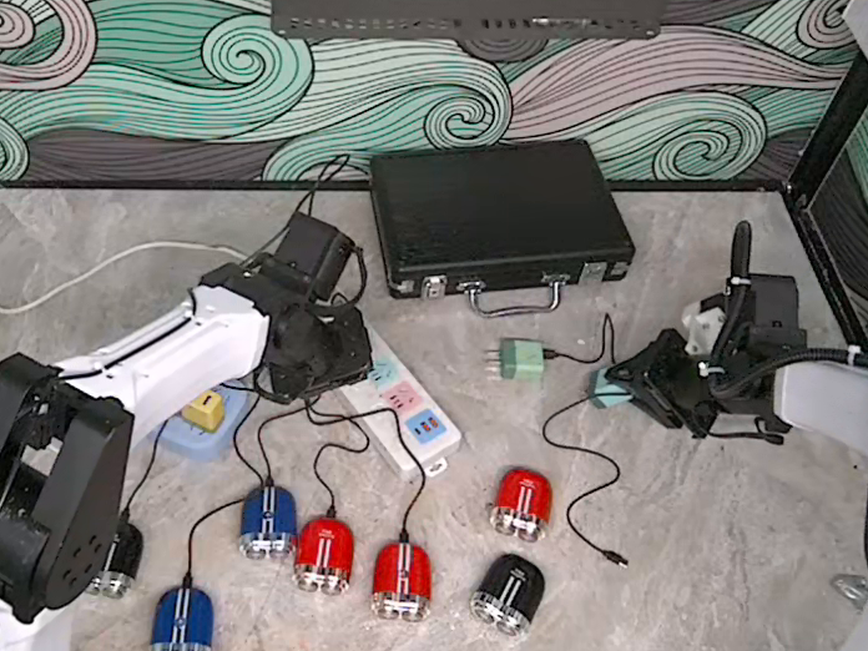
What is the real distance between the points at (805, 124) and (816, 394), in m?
0.663
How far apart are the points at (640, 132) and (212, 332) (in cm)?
80.7
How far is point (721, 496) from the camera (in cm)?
94.7
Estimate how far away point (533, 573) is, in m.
0.872
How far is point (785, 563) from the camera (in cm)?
90.1
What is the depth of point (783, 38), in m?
1.112
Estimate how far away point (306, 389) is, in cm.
83.2
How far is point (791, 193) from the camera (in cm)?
125.7
